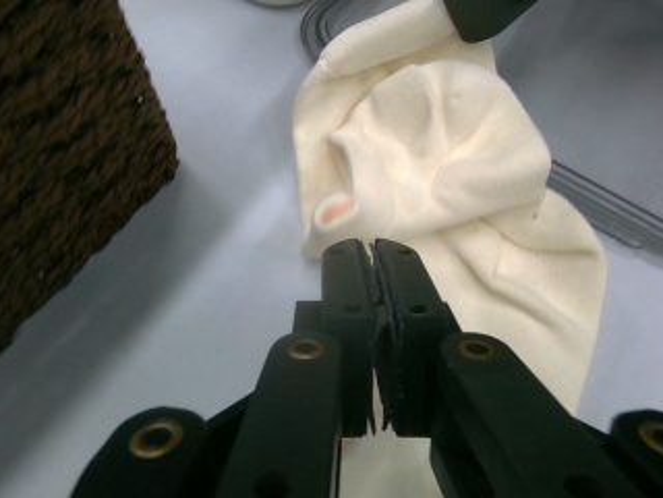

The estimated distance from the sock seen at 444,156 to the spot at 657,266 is nine centimetres.
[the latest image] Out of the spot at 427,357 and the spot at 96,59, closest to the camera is the spot at 427,357.
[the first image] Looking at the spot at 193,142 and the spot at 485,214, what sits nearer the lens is the spot at 485,214.
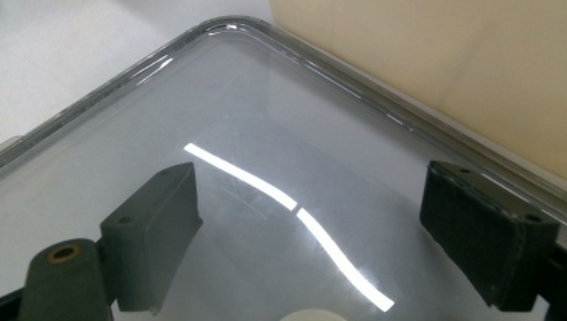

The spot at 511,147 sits eleven centimetres from the camera.
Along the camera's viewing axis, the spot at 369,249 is ten centimetres out.
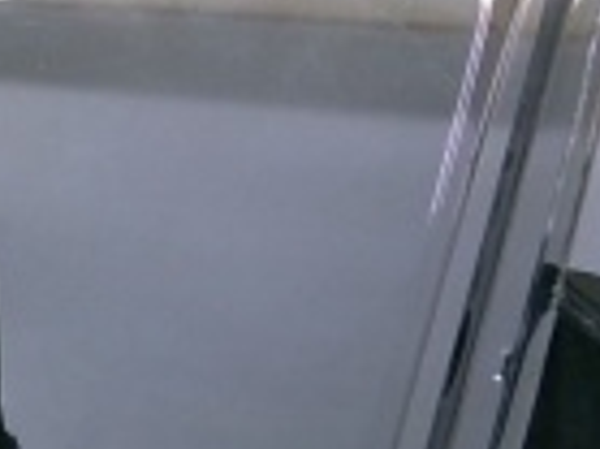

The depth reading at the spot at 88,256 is eighteen centimetres.
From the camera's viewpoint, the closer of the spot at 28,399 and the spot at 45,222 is the spot at 28,399.
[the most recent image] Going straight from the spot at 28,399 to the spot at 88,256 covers three centimetres.
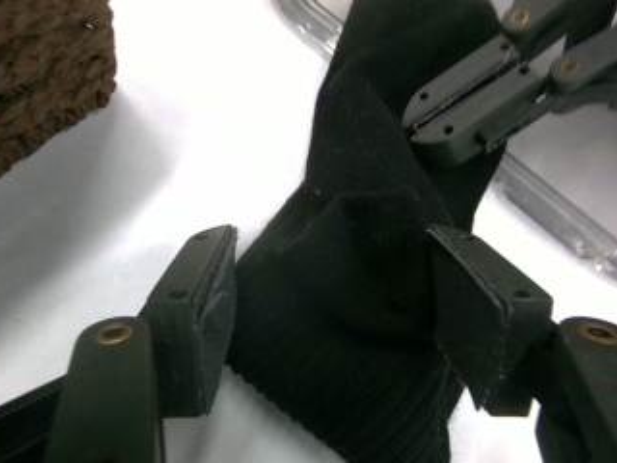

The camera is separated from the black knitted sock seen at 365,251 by ten centimetres.
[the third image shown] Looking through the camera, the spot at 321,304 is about seventeen centimetres away.
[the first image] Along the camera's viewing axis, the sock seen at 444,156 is fifteen centimetres out.
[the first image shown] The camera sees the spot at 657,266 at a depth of sixteen centimetres.
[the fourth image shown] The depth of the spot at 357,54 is fifteen centimetres.
